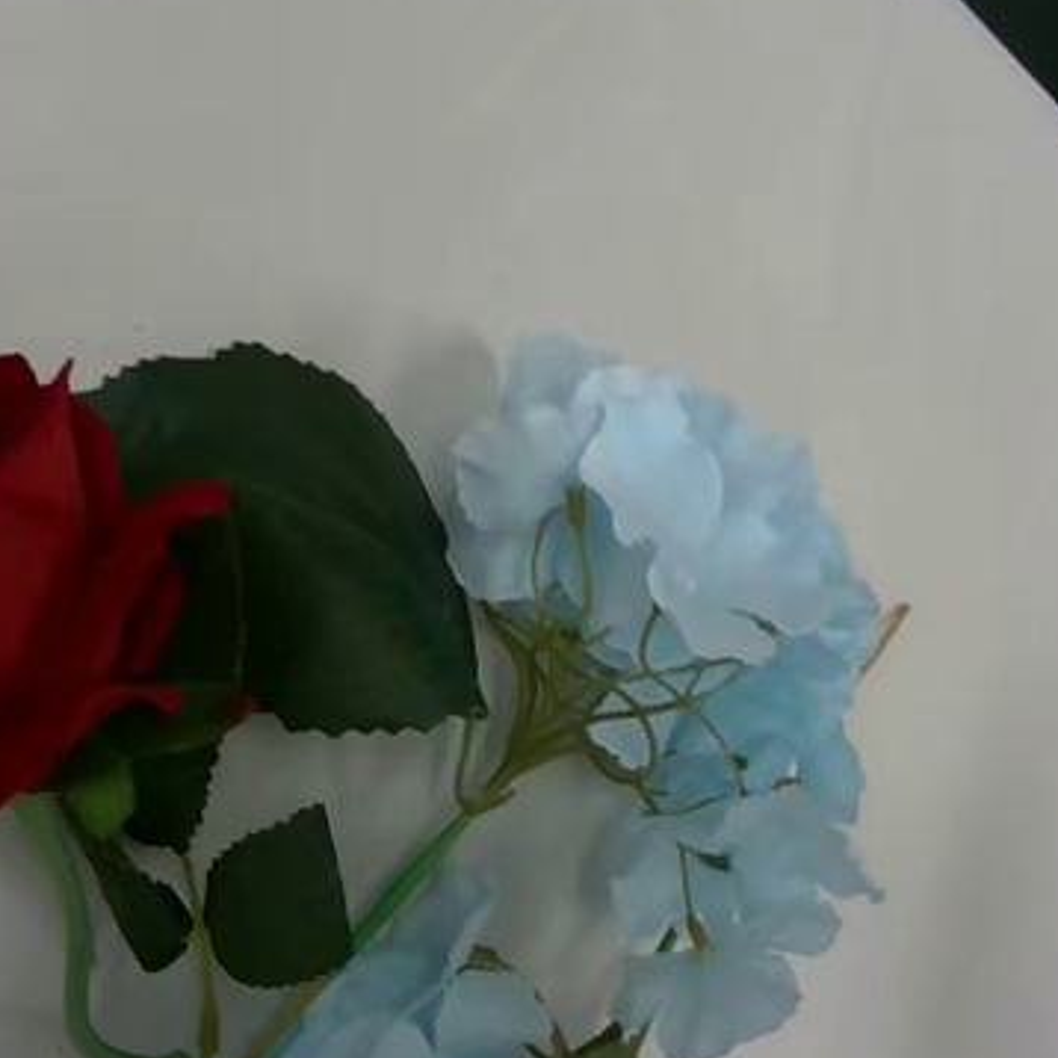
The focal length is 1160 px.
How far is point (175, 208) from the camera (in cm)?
23.7
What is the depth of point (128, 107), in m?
0.229
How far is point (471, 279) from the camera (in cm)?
28.5
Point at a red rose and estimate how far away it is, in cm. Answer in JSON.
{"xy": [13, 583], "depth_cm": 16.5}
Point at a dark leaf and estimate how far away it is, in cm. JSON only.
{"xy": [285, 905], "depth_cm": 24.1}
